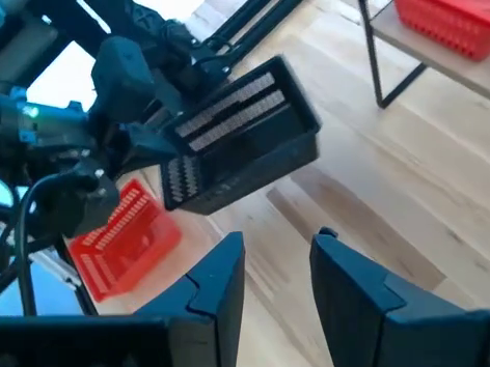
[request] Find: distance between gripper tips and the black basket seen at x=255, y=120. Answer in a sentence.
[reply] The black basket seen at x=255, y=120 is located 0.231 meters from the end effector's fingertips.
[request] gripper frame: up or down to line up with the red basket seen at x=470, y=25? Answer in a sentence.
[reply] In the end effector's frame, the vertical direction toward the red basket seen at x=470, y=25 is up.
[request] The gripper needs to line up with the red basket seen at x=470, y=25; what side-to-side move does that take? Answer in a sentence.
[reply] Laterally, the red basket seen at x=470, y=25 lies away from the gripper tips by 0.172 meters to the right.
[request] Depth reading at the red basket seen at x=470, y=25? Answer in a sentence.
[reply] The scene depth at the red basket seen at x=470, y=25 is 0.272 meters.
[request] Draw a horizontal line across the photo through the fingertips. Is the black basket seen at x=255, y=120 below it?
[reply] No.
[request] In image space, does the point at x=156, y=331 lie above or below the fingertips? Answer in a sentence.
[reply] In the photo, the point at x=156, y=331 is below the fingertips.
